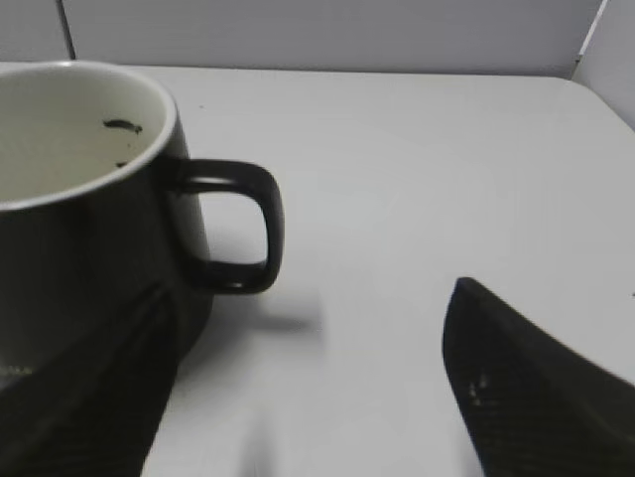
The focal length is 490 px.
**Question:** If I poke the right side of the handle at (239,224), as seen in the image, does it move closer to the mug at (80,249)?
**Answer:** yes

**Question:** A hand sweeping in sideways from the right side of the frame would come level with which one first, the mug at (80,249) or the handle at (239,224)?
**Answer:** the handle

